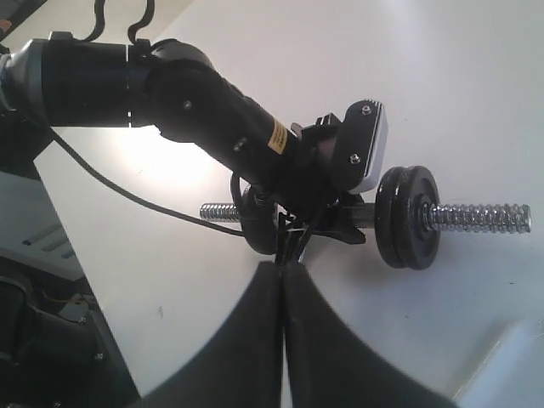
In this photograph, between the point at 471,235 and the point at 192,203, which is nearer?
the point at 471,235

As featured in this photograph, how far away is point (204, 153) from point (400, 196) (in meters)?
0.400

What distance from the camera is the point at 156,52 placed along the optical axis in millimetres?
297

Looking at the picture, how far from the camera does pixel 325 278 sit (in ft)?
1.437

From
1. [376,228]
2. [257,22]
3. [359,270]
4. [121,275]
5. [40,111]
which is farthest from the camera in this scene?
[257,22]

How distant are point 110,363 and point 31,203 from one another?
47.83 inches

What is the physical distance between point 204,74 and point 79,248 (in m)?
0.476

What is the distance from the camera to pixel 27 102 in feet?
0.930

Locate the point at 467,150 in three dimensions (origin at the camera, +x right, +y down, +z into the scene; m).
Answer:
(0.212, -0.038, 0.455)

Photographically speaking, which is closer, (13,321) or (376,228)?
(376,228)

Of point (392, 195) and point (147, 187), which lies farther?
point (147, 187)

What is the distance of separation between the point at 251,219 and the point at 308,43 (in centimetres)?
44.3

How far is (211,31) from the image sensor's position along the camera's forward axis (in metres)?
0.936

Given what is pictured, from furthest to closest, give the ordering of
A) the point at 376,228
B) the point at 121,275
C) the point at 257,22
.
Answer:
the point at 257,22 > the point at 121,275 > the point at 376,228

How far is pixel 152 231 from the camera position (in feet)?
1.988

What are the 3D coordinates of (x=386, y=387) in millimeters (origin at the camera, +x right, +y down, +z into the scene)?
(18, 31, 66)

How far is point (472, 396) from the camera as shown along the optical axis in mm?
320

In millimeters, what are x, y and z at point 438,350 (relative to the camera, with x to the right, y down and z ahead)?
(139, 137, 351)

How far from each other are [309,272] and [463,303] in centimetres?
15.1

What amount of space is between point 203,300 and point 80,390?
179mm

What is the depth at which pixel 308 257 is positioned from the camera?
18.21 inches

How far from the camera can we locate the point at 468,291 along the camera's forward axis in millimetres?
368

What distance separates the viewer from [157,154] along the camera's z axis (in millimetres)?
725
